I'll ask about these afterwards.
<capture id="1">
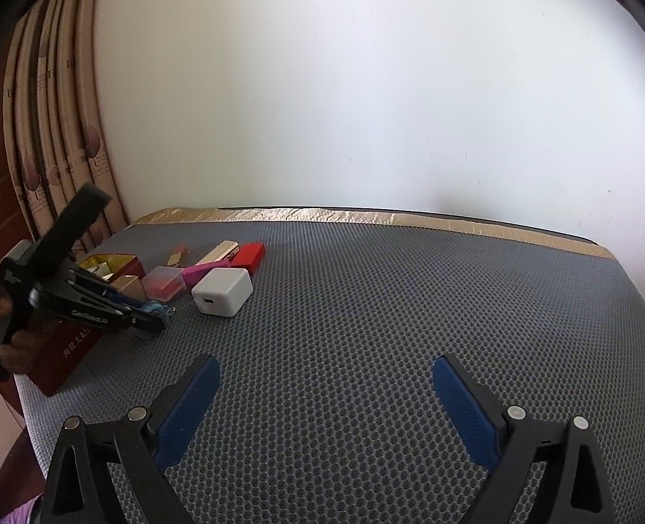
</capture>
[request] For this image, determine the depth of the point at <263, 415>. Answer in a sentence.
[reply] The z-distance from the camera to the point at <263, 415> is 0.151 metres.
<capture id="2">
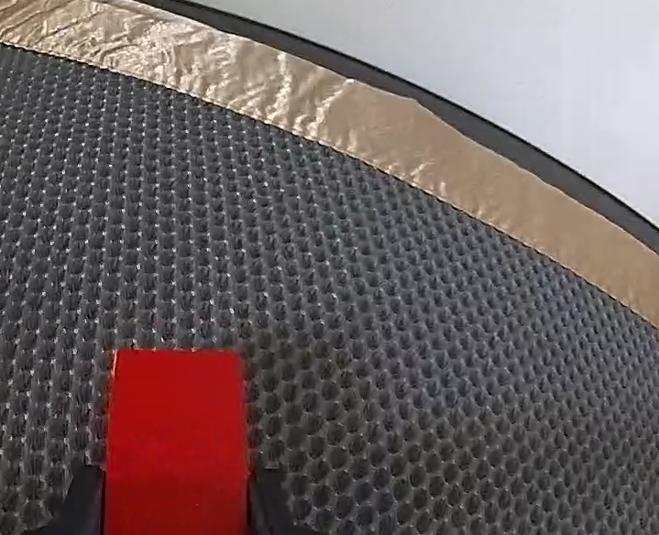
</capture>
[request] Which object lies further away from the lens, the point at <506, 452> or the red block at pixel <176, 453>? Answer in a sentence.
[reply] Of the point at <506, 452> and the red block at pixel <176, 453>, the one sitting further away is the point at <506, 452>.
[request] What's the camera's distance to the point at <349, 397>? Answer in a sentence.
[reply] The point at <349, 397> appears at a camera distance of 0.156 metres.
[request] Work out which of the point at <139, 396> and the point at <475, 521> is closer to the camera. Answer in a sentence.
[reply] In the depth comparison of the point at <139, 396> and the point at <475, 521>, the closer one is the point at <139, 396>.
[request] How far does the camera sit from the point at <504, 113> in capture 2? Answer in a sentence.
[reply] The point at <504, 113> in capture 2 is at a depth of 0.274 metres.
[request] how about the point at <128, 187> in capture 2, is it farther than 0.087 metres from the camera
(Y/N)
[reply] Y
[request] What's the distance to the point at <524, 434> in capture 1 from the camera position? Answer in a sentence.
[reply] The camera depth at the point at <524, 434> in capture 1 is 0.048 metres.
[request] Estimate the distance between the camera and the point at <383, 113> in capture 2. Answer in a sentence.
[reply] Along the camera's viewing axis, the point at <383, 113> in capture 2 is 0.246 metres out.
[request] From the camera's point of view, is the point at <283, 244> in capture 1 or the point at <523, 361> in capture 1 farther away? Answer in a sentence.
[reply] Comparing how far the point at <523, 361> in capture 1 and the point at <283, 244> in capture 1 are from the camera, the farther is the point at <283, 244> in capture 1.
